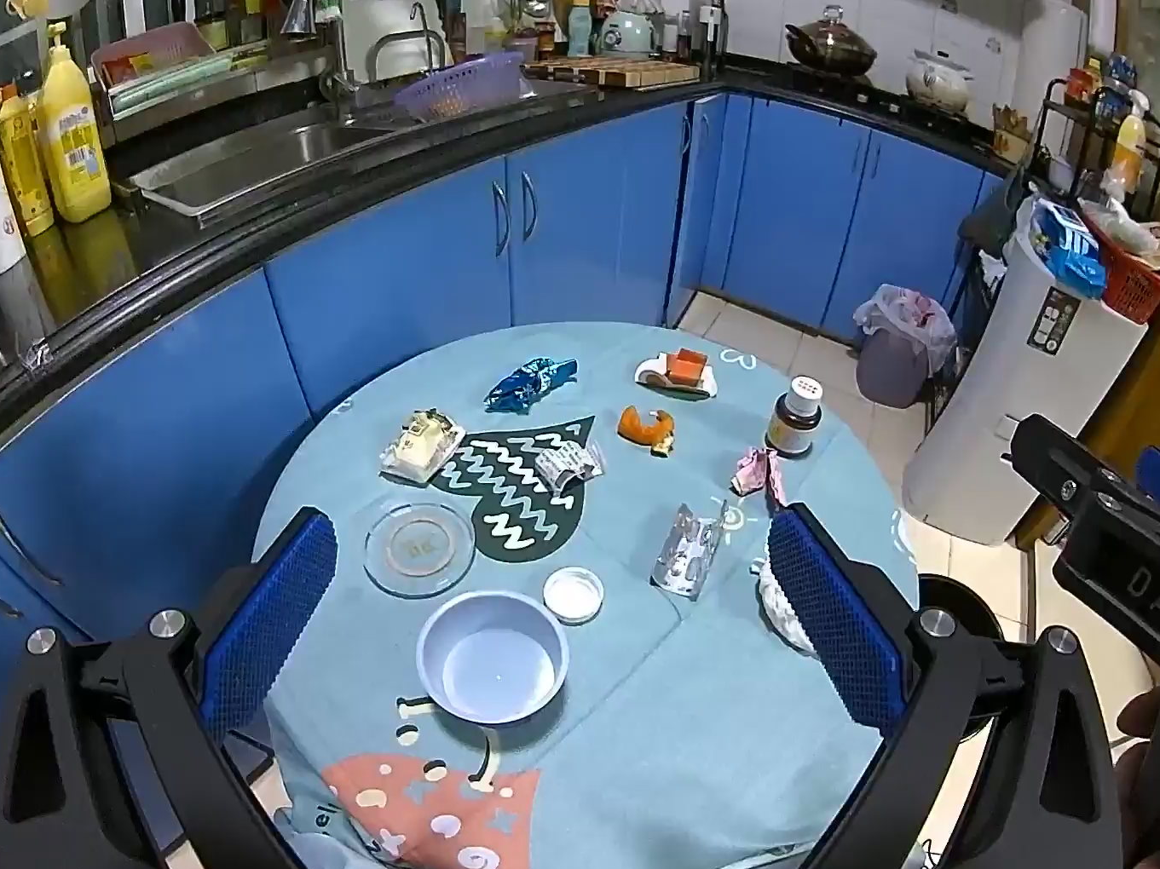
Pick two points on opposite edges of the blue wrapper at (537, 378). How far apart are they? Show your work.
True span ≈ 8.6 cm
Edge pixels: (491, 411), (563, 360)
Span in pixels = sqrt((563 - 491)^2 + (411 - 360)^2) = 88 px
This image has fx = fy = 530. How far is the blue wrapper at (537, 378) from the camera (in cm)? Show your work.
Depth = focal length * true span / span in pixels = 530 * 8.6 / 88 = 51.8 cm
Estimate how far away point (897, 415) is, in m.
1.349
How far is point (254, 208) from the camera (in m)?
0.433
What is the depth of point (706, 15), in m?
1.498
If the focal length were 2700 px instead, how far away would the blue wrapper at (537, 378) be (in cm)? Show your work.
Depth = focal length * true span / span in pixels = 2700 * 8.6 / 88 = 263.9 cm
